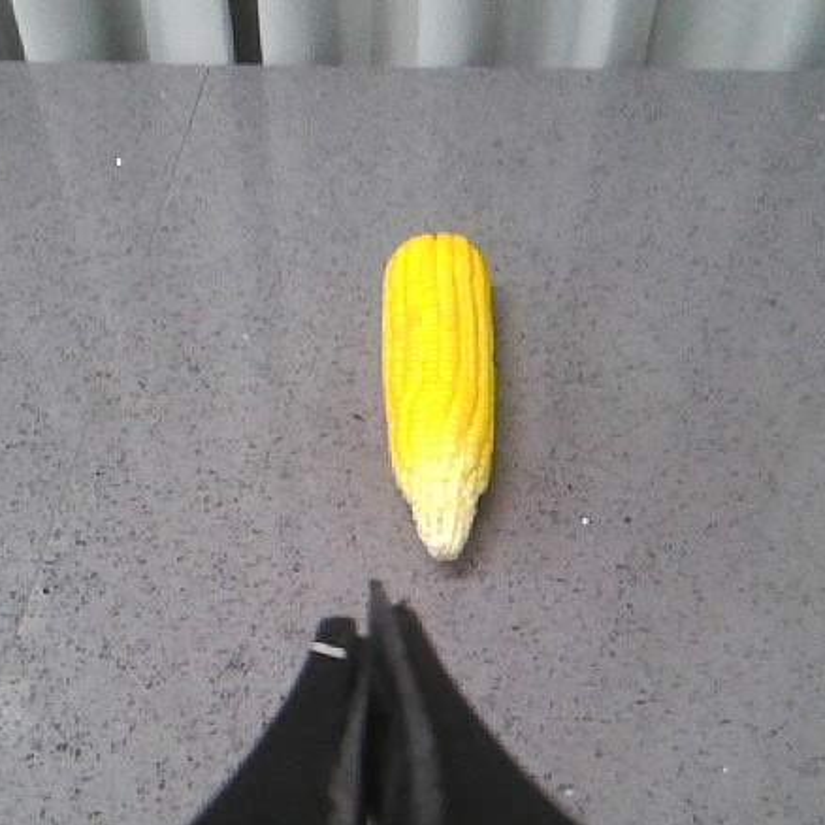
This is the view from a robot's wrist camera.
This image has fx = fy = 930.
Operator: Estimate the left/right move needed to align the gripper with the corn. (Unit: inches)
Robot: right 1.2 inches
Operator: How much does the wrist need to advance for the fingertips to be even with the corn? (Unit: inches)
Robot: 11.0 inches
